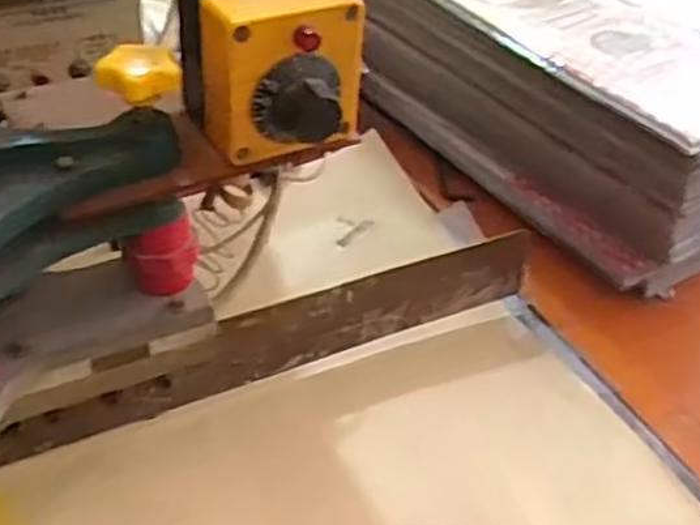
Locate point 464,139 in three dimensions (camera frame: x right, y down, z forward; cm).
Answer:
(10.0, -10.8, 74.8)

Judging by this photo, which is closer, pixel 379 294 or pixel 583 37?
pixel 379 294

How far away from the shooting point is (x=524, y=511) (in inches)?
19.51

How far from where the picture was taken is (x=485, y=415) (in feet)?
1.77

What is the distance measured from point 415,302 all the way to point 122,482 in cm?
21.6

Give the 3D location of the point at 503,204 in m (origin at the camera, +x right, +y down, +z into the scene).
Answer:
(0.130, -0.049, 0.729)

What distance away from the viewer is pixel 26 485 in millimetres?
506

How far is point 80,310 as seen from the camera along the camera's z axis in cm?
47.1

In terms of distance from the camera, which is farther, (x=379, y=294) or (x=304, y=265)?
(x=304, y=265)

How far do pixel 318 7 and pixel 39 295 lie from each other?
8.41 inches

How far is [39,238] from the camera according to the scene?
0.39 m

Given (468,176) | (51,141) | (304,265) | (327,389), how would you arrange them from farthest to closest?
(468,176) > (304,265) > (327,389) > (51,141)

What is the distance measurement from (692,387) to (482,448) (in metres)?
0.22

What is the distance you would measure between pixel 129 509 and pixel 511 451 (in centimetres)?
22.4

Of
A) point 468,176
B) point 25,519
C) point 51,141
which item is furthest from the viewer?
point 468,176

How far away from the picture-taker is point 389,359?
0.57 metres

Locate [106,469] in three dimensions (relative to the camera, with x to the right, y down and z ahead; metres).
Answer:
(-0.140, 0.119, 0.503)

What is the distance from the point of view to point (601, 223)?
644 millimetres

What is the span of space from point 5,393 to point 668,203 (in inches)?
16.82

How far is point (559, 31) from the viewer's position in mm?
647

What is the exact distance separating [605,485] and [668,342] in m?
0.21

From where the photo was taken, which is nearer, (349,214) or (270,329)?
(270,329)

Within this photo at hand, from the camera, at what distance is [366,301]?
55.9cm
